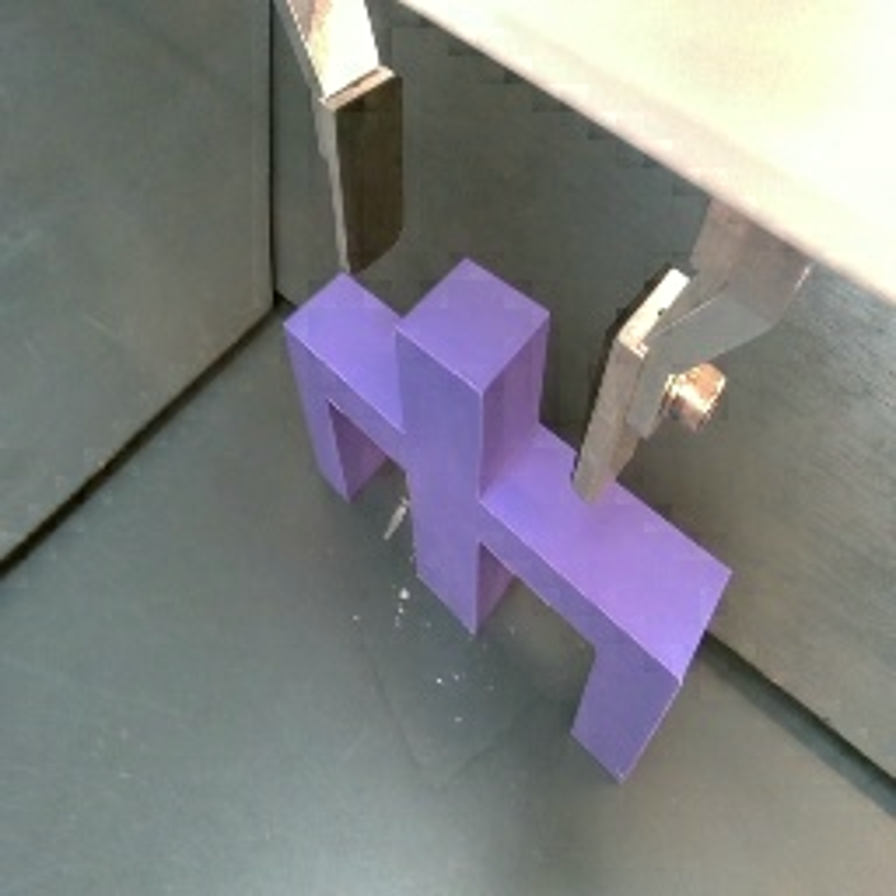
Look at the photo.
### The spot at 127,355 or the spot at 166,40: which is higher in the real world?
the spot at 166,40

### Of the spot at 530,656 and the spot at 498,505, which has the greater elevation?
the spot at 498,505

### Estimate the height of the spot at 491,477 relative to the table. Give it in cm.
approximately 7.0 centimeters

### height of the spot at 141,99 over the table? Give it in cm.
approximately 8.0 centimeters

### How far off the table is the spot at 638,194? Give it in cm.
approximately 7.9 centimeters

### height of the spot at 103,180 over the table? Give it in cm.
approximately 6.8 centimeters

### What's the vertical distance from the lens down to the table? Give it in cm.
approximately 19.8 centimeters

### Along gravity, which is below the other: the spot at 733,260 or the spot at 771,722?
the spot at 771,722

